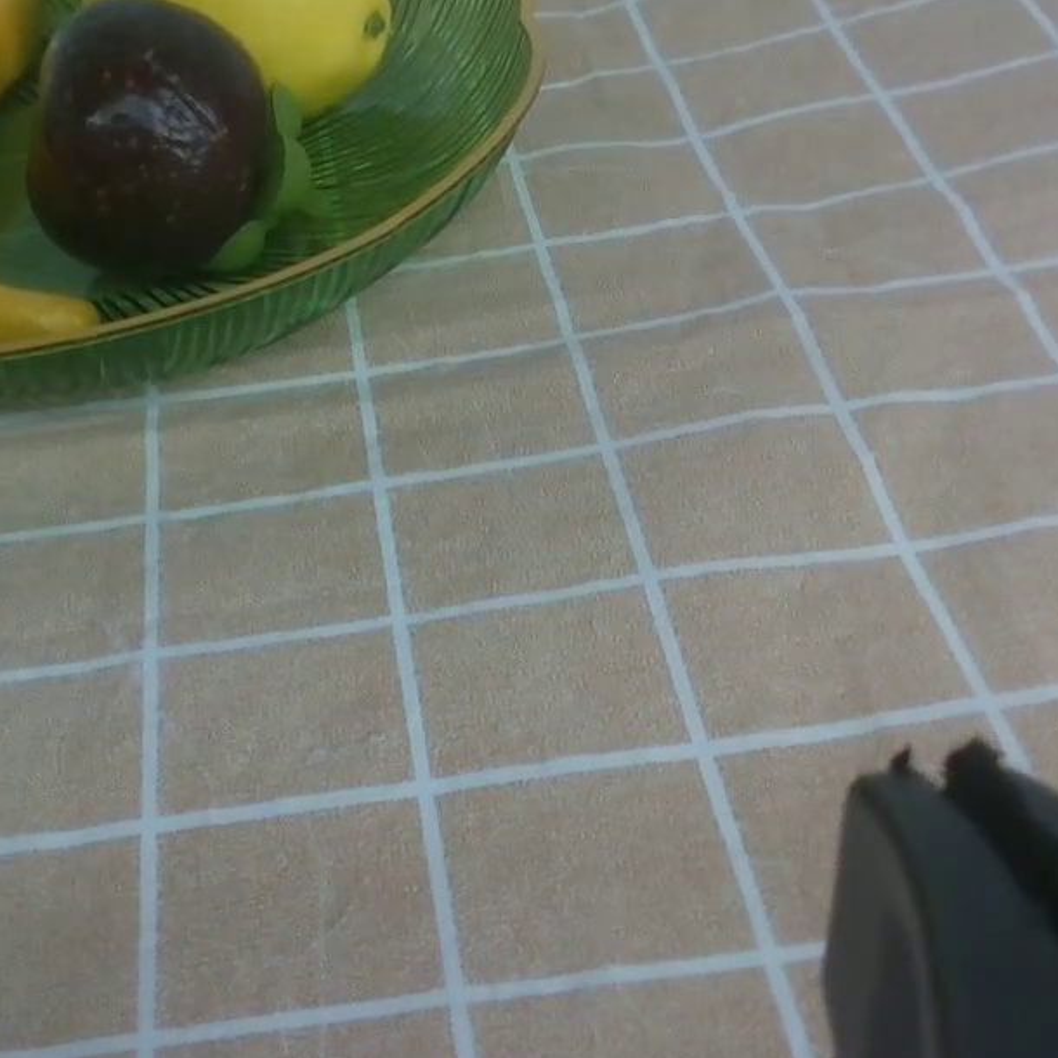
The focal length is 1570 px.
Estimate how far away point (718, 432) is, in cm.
33.1
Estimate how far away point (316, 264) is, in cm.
33.3
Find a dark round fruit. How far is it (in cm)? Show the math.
Pixel: (148, 146)
Edge pixels: (130, 274), (170, 2)
Span in pixels = sqrt((170 - 130)^2 + (274 - 2)^2) = 275 px
Physical span: about 6.3 cm
Depth = focal length * physical span / span in pixels = 1570 * 6.3 / 275 = 36.0 cm
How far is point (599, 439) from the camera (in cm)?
33.4
